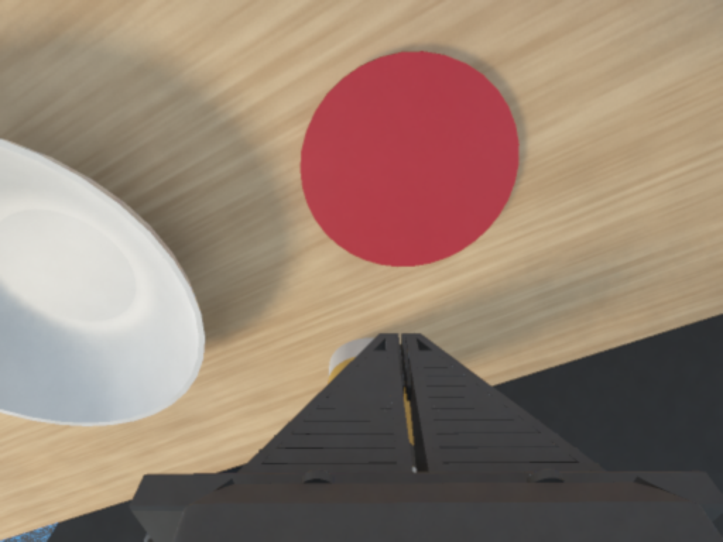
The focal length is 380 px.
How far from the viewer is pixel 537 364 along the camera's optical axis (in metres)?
0.262

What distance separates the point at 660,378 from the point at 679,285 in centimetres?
42.9

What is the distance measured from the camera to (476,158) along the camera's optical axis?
181 mm

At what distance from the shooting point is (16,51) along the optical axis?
16.1 cm

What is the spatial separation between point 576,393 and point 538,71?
566 millimetres

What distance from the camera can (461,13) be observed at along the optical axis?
154mm

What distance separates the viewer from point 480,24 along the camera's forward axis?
0.511 ft

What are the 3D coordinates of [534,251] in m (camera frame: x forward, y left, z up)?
(0.213, -0.096, 0.011)

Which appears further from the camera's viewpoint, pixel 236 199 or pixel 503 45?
pixel 236 199

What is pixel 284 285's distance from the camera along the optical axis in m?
0.226

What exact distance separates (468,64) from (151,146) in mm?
148

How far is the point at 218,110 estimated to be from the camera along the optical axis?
174 millimetres

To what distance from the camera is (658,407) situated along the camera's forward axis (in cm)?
52.4

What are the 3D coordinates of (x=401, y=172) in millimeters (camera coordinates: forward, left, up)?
(185, -19, 47)

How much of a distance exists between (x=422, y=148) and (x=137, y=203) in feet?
0.481

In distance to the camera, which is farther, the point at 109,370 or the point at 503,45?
the point at 109,370

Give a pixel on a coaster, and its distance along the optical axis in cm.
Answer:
(410, 158), 18.1 cm

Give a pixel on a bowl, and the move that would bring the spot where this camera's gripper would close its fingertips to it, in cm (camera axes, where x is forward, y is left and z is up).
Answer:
(86,301), offset (12.0, 17.3, 0.2)

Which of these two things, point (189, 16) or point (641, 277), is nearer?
point (189, 16)
